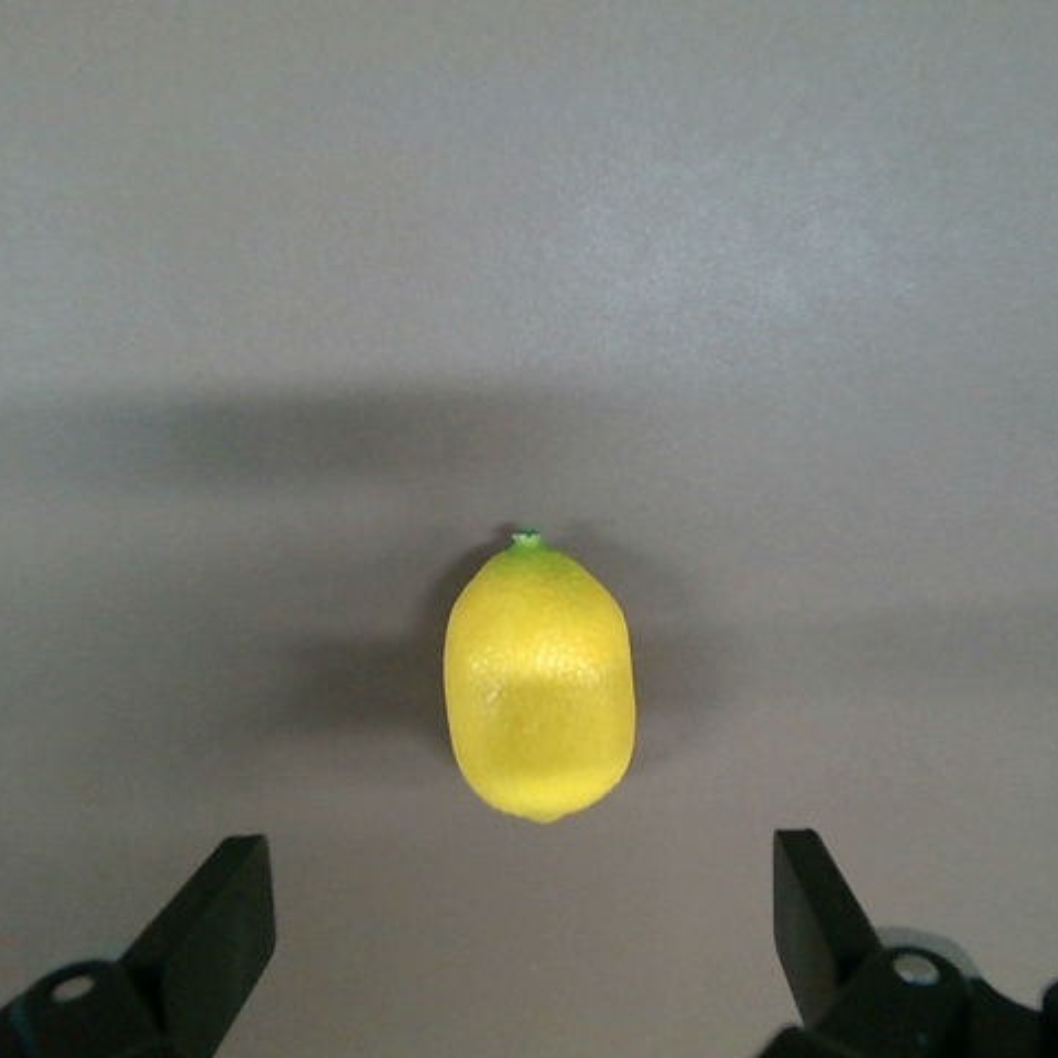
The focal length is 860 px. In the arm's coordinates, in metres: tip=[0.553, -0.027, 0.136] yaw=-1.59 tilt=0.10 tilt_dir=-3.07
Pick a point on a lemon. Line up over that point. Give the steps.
Lemon: pixel (538, 666)
Spot straight below the gripper: (536, 691)
Error right in the picture ≈ 0.001 m
Error up in the picture ≈ 0.006 m
Picture right, in the arm's axes = (cos(yaw), sin(yaw)) = (cos(-1.59), sin(-1.59)) = (-0.019, -1.000)
Picture up, in the arm's axes = (-sin(yaw), cos(yaw)) = (1.000, -0.019)
Move = error right · picture right + error up · picture up = 0.001 · (-0.019, -1.000) + 0.006 · (1.000, -0.019) = (0.006, -0.001) m
Target = tip + move = (0.553, -0.027) + (0.006, -0.001) = (0.559, -0.028) m
Distance to move = √(0.006² + (-0.001)²) = 0.006 m
Already lined up (within 0.02 m)? 0.006 < 0.02, so yes
